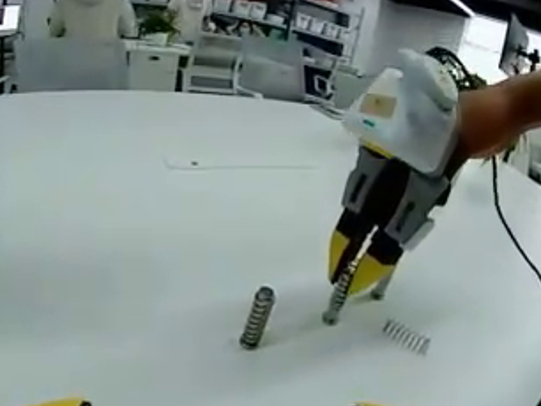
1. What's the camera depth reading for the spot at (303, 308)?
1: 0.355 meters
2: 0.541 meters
1: 0.355 meters
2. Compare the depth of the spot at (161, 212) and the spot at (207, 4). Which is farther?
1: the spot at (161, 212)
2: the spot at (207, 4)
2: the spot at (207, 4)
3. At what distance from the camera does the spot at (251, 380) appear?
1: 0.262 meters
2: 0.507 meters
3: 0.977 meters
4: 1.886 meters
1: 0.262 meters
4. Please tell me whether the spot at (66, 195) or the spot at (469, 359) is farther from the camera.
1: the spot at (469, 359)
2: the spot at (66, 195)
2: the spot at (66, 195)
